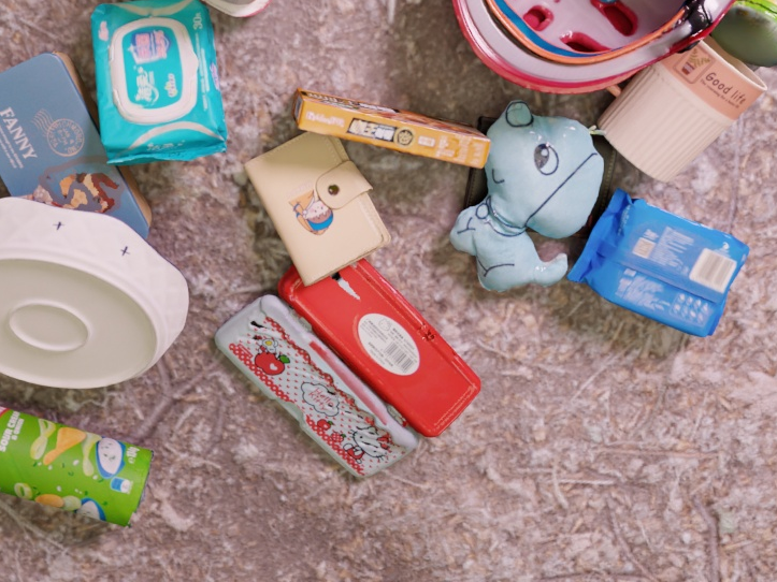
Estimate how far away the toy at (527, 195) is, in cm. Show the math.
Endpoints: (556, 116), (493, 291)
Real size ≈ 15.5 cm
Apparent size = √((556 - 493)² + (291 - 116)²) = 186 px
Focal length ≈ 990 px
Depth = focal length · real size / apparent size = 990 · 15.5 / 186 = 82.5 cm
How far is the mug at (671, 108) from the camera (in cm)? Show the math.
Endpoints: (729, 54), (625, 159)
Real size ≈ 12.0 cm
Apparent size = √((729 - 625)² + (159 - 54)²) = 148 px
Depth = focal length · real size / apparent size = 990 · 12.0 / 148 = 80.3 cm
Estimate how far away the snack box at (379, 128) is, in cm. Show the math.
Endpoints: (293, 108), (488, 150)
Real size ≈ 16.1 cm
Apparent size = √((488 - 293)² + (150 - 108)²) = 199 px
Depth = focal length · real size / apparent size = 990 · 16.1 / 199 = 80.1 cm
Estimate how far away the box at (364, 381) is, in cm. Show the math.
Endpoints: (283, 274), (443, 431)
Real size ≈ 19.5 cm
Apparent size = √((443 - 283)² + (431 - 274)²) = 224 px
Depth = focal length · real size / apparent size = 990 · 19.5 / 224 = 86.2 cm
